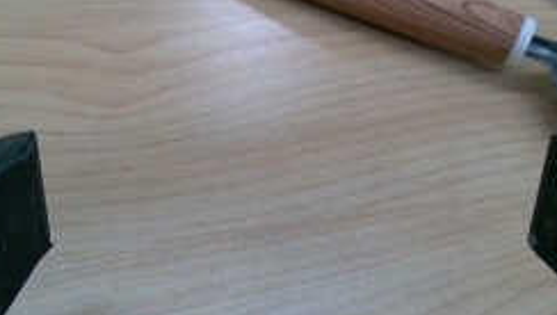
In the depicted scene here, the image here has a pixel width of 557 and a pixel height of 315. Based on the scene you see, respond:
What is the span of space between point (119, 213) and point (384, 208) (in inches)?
2.83

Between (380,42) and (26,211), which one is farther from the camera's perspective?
(380,42)

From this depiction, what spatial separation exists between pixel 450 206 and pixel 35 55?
0.14m

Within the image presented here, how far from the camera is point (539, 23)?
0.21m

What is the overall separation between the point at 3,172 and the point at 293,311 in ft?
0.24

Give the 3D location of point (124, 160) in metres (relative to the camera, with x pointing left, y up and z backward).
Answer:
(0.044, -0.001, -0.137)

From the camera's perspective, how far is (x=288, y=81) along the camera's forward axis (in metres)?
0.17

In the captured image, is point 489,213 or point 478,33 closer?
point 489,213

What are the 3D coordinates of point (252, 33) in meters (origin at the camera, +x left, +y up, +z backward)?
(0.010, 0.045, -0.178)

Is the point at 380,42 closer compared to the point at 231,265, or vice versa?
the point at 231,265

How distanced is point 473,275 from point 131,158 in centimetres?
9.6

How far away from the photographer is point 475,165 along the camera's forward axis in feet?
0.51

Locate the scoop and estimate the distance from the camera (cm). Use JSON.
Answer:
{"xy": [437, 10], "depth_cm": 17.2}

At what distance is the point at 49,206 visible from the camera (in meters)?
0.12

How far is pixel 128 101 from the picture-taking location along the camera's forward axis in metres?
0.15

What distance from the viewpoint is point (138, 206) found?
129mm

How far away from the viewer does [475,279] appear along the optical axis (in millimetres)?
132

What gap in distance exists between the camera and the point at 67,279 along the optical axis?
0.376 ft
